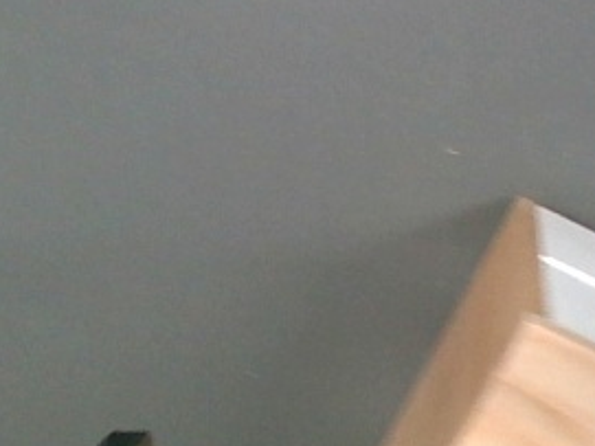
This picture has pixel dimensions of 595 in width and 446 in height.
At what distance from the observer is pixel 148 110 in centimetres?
61.8

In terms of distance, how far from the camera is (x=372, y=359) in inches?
25.08

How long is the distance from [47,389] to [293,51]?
1.081 feet

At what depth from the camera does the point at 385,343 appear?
631 mm

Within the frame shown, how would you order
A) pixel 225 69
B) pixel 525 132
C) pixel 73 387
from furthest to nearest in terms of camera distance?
pixel 73 387, pixel 225 69, pixel 525 132

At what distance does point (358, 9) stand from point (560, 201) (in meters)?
0.189

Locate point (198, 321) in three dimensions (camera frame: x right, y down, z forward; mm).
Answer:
(-70, 72, 660)

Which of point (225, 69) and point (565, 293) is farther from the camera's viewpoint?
point (225, 69)

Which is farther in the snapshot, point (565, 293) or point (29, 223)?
point (29, 223)

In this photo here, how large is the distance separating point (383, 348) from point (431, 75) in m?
0.204

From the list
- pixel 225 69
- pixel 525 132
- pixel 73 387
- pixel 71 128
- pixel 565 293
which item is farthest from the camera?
pixel 73 387

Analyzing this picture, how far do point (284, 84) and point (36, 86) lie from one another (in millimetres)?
176

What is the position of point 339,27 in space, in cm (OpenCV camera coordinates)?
(2.8, -13.1, 56.8)

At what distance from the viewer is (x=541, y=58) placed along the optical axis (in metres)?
0.542

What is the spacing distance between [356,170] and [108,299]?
8.41 inches

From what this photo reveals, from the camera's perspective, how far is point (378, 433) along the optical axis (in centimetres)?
65.5

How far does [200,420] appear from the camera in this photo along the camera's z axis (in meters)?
0.686

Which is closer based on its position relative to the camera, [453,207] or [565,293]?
[565,293]

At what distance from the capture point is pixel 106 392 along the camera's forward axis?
0.695 metres

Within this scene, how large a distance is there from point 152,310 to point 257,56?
0.209 m

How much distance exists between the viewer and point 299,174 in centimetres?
60.6

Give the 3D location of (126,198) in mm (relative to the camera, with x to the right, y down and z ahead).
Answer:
(-119, -18, 642)

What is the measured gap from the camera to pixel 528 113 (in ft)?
1.821
